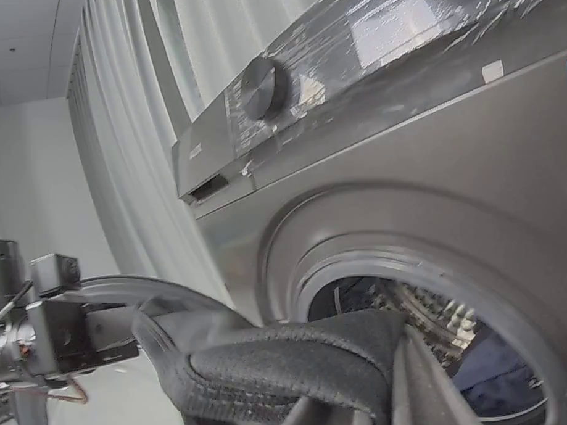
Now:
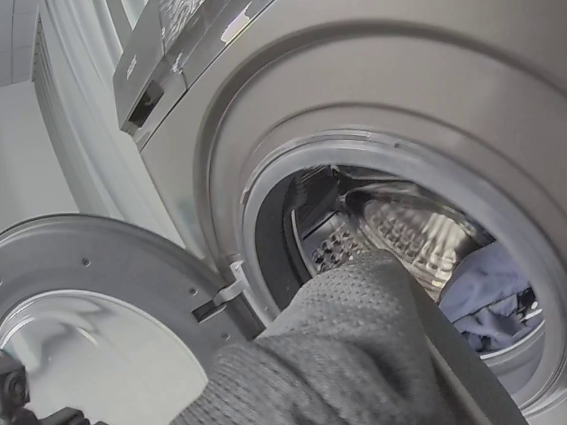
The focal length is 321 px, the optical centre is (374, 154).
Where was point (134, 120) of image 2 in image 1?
[194, 195]
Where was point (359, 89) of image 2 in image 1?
[412, 227]
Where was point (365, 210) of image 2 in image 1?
hidden
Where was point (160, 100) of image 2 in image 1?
[223, 188]
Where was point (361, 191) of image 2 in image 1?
hidden
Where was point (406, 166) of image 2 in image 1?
[444, 288]
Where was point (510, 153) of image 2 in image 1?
[528, 291]
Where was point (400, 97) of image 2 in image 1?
[445, 240]
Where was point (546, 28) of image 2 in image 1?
[563, 216]
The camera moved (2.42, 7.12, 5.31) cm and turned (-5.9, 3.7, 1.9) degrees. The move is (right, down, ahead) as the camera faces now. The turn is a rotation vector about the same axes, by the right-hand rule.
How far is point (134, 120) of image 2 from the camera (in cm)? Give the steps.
Same point in image 1: (194, 195)
Lens distortion: too large to triangulate
Estimated depth ≈ 34.5 cm
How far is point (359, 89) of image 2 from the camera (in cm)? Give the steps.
Same point in image 1: (412, 227)
Lens distortion: small
Without the rotation = (412, 227) rotated by (5.9, -3.7, -1.9) degrees = (392, 192)
Parallax in y = 192 − 89 = 103 px
Pixels from centre = 192 − 154 = 38 px
Depth = (focal length × move down − pixels from centre × move ahead) / parallax = (321 × 7.12 − 38 × 5.31) / 103 = (2285.52 − 201.78) / 103 = 2083.74 / 103 = 20.2 cm
